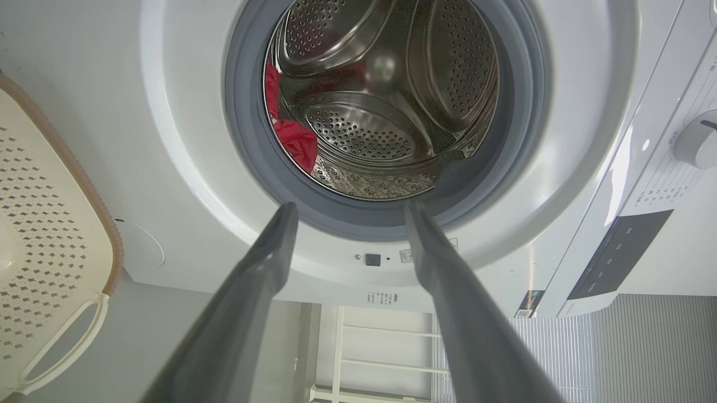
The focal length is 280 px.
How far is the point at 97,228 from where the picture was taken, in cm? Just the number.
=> 33.7
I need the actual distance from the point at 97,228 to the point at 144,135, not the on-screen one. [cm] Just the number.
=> 13.6
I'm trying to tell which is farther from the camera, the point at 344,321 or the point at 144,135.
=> point at 344,321
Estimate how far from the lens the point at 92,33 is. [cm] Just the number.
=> 27.1
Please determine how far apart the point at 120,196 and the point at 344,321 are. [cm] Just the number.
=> 178.7
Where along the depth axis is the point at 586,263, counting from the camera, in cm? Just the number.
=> 35.4
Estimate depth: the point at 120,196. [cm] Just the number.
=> 38.7
